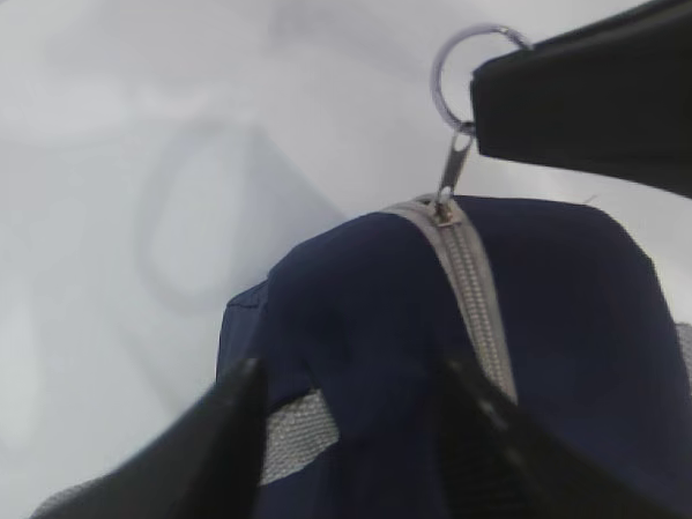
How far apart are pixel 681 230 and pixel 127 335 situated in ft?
1.12

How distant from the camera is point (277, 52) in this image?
369 millimetres

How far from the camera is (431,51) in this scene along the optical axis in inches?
14.85

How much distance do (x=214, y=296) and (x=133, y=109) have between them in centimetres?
12.9

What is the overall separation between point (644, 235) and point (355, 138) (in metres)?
0.19

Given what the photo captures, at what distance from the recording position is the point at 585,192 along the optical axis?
363 mm

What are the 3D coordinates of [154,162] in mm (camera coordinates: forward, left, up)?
(345, 117, 59)

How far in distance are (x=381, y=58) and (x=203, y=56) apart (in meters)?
0.12

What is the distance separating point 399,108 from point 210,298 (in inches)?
6.65

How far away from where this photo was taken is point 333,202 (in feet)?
1.14

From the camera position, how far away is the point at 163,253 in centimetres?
33.4

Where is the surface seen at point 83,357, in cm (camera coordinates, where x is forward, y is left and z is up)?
(31.9, 14.6, -5.5)

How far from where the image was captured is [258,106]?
359 mm

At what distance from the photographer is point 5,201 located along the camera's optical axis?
333 millimetres

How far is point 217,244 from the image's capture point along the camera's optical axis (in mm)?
337

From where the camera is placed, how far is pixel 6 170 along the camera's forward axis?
33.8 cm

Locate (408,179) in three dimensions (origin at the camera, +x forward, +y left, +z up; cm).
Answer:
(35.5, -3.9, 5.0)

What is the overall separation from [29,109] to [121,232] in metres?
0.10
